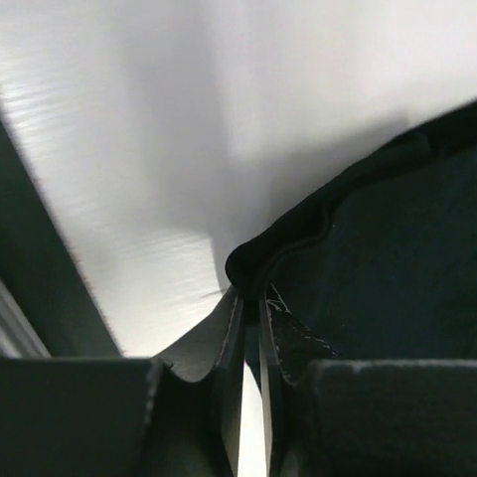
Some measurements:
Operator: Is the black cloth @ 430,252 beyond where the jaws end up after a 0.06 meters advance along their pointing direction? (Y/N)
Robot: N
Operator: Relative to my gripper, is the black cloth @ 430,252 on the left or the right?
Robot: right
